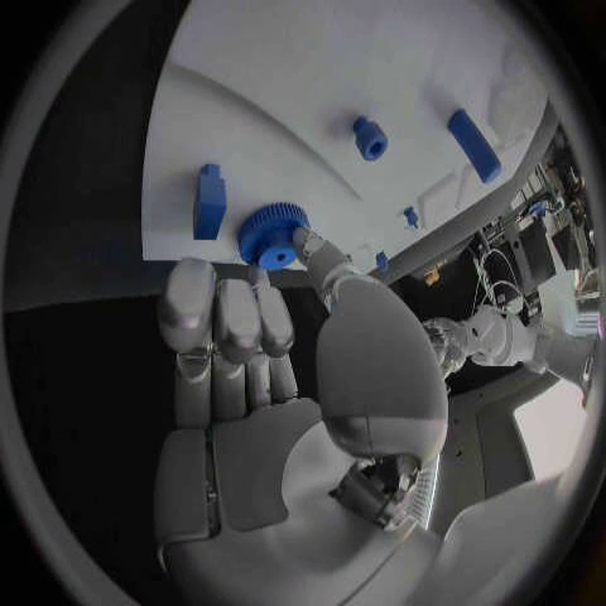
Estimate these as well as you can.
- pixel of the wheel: [272, 235]
